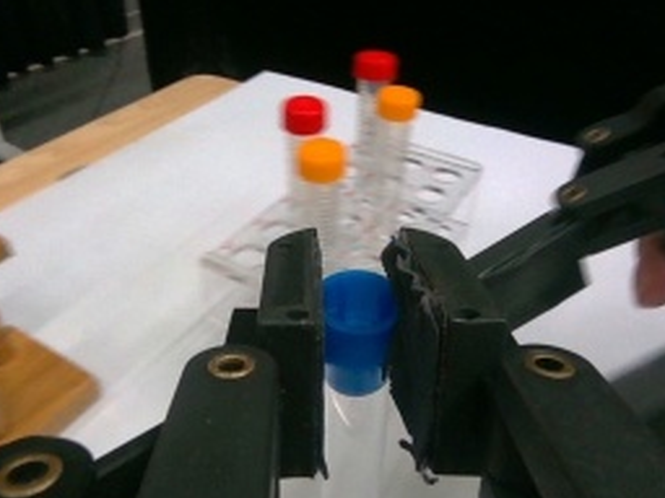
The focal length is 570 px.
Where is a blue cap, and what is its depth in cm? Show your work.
Pixel: (359, 302)
Edge pixels: (359, 271), (359, 395)
Size in the image = 395 - 271 = 124 px
Actual size ≈ 2.1 cm
Depth = focal length · actual size / size in the image = 570 · 2.1 / 124 = 9.7 cm
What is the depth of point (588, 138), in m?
0.159
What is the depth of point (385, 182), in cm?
31.2
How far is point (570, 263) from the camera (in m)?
0.146
